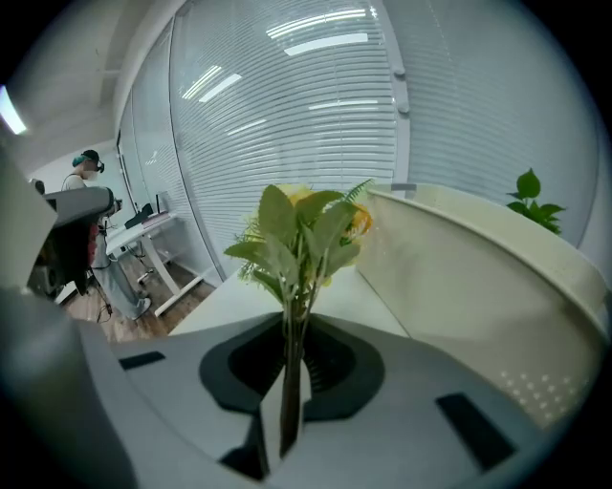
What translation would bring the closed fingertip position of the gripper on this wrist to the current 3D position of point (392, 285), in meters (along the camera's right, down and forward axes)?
(0.114, -0.002, 0.047)

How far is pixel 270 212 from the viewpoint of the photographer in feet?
0.319

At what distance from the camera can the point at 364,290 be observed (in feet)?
0.676

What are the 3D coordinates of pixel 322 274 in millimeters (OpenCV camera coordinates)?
(13, 22, 99)

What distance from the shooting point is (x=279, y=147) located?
428 mm

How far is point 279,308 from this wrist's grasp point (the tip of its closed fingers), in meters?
0.100

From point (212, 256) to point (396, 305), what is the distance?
44.77 inches

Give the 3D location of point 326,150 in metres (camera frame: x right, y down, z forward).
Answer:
(0.068, -0.275, 0.383)

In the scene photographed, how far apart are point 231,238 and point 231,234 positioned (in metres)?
0.027

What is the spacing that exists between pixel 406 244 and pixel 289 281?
0.116 metres

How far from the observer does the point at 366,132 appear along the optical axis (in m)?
0.316

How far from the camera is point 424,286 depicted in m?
0.107

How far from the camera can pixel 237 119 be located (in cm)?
41.9

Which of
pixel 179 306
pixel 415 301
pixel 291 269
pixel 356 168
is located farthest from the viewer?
pixel 179 306

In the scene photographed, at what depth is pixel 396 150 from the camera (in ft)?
1.004

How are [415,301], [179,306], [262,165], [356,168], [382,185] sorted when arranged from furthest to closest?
[179,306]
[262,165]
[356,168]
[382,185]
[415,301]

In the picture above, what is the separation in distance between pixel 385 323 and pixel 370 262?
85mm

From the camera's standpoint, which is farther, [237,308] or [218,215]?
[218,215]

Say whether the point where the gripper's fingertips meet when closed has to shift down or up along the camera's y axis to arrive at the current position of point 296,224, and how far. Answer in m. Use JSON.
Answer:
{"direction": "up", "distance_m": 0.066}

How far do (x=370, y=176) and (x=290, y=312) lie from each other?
418 mm

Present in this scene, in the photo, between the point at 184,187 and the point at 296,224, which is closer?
the point at 296,224

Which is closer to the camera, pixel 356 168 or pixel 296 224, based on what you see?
pixel 296 224

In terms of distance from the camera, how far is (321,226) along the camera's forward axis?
97 mm

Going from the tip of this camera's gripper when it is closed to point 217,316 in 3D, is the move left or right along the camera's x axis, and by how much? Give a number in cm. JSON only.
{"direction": "left", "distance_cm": 12.0}

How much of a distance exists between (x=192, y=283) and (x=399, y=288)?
1.630m

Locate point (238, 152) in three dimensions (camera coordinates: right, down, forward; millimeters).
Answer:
(-258, -361, 490)

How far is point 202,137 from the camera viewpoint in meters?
0.509
